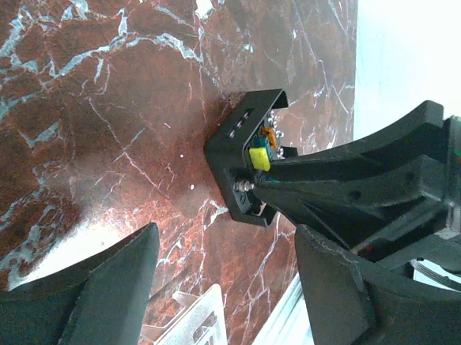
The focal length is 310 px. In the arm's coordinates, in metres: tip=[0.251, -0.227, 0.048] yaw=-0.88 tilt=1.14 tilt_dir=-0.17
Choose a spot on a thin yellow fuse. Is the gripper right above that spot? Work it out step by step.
Thin yellow fuse: pixel (259, 157)
Going straight down, the gripper lands at: (137, 210)
Error right in the picture ~ 0.088 m
Error up in the picture ~ 0.022 m
Picture right, in the arm's axes = (cos(yaw), sin(yaw)) = (cos(-0.88), sin(-0.88)) = (0.637, -0.771)
Picture up, in the arm's axes = (-sin(yaw), cos(yaw)) = (0.771, 0.637)
Move = error right * picture right + error up * picture up = 0.088 * (0.637, -0.771) + 0.022 * (0.771, 0.637) = (0.073, -0.054) m
New position = tip + move = (0.251, -0.227) + (0.073, -0.054) = (0.324, -0.281) m
Length of the move = sqrt(0.073**2 + (-0.054)**2) = 0.091 m
Lined up (within 0.02 m)? 0.091 >= 0.02, so no
